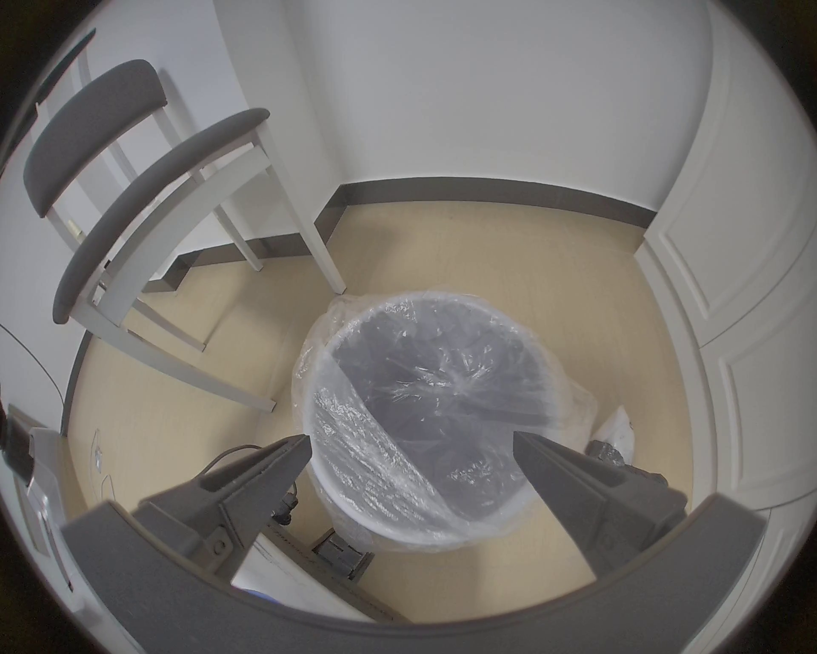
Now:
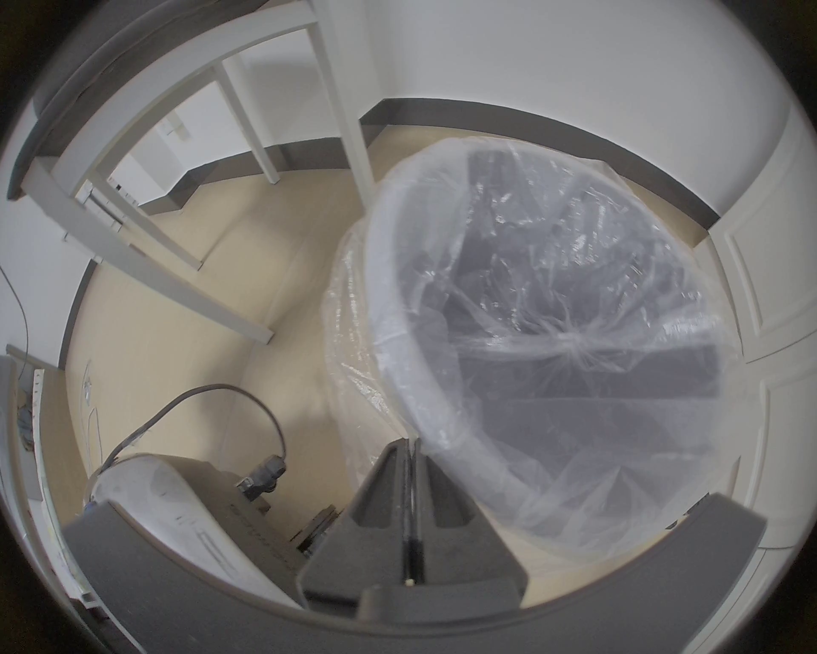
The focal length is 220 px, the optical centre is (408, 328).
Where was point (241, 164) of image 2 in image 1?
[226, 251]
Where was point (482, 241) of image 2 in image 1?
[399, 337]
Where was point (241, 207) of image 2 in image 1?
[232, 293]
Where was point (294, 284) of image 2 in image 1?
[287, 361]
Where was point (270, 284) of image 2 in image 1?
[268, 363]
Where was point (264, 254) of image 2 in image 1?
[259, 337]
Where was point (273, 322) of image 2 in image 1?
[274, 394]
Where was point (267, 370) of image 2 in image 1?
[273, 432]
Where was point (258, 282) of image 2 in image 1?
[258, 361]
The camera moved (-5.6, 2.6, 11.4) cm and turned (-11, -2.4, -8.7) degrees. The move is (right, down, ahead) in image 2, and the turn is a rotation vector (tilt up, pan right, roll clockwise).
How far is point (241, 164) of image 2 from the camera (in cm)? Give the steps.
In image 1: (226, 251)
Lens distortion: too large to triangulate
Depth ~ 50.7 cm
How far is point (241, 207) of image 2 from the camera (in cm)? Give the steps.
In image 1: (232, 293)
Lens distortion: too large to triangulate
Depth ~ 49.6 cm
